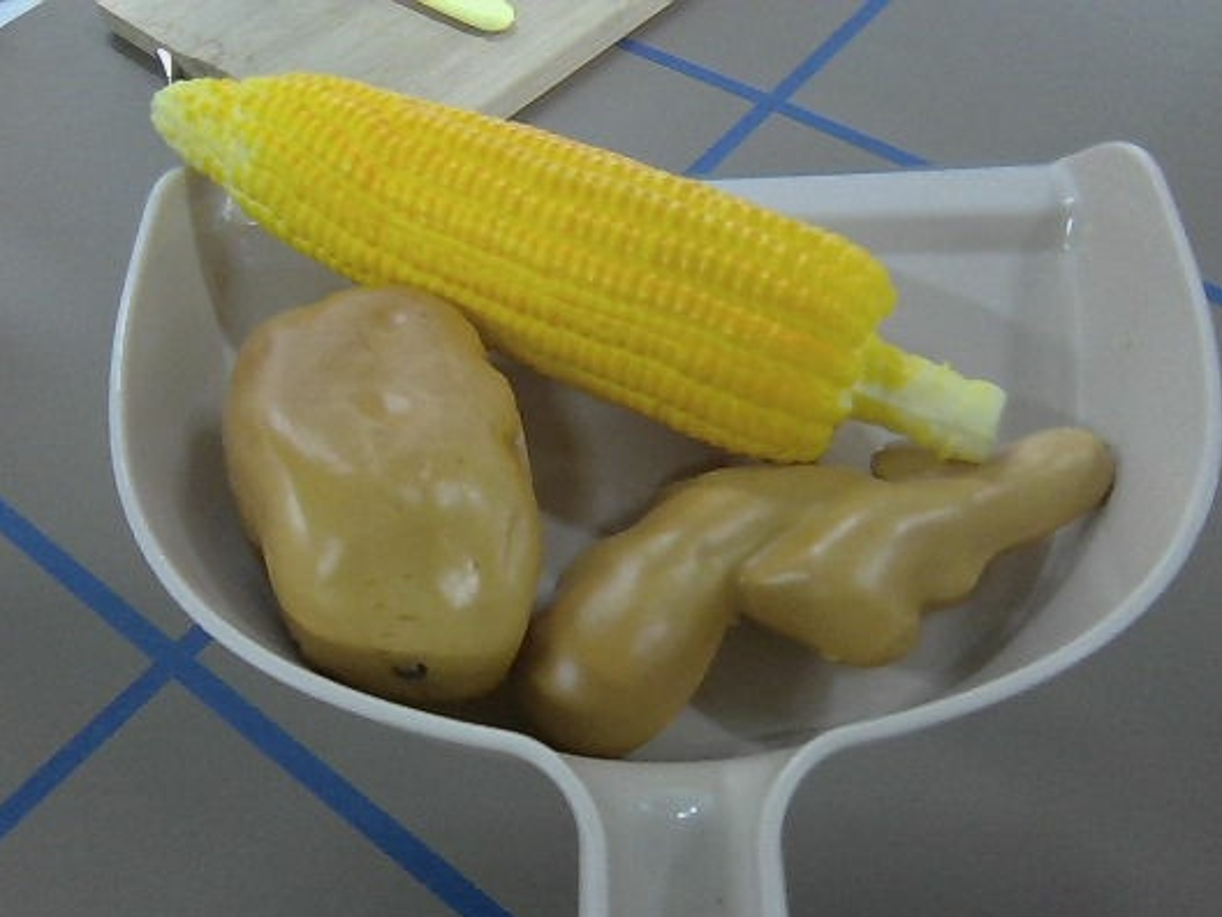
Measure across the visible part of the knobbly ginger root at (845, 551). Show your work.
Actual size ≈ 12.1 cm
Edge pixels: (519, 664), (1112, 459)
Size in pixels = √((1112 − 519)² + (664 − 459)²) = 627 px
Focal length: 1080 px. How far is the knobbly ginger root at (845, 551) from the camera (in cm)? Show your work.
Depth = focal length × actual size ÷ size in pixels = 1080 × 12.1 ÷ 627 = 20.8 cm
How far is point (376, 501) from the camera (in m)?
0.177
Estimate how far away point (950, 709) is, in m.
0.168
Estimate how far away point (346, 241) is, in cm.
21.4
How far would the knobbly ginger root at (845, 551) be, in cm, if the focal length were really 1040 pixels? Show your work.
Depth = focal length × actual size ÷ size in pixels = 1040 × 12.1 ÷ 627 = 20.1 cm
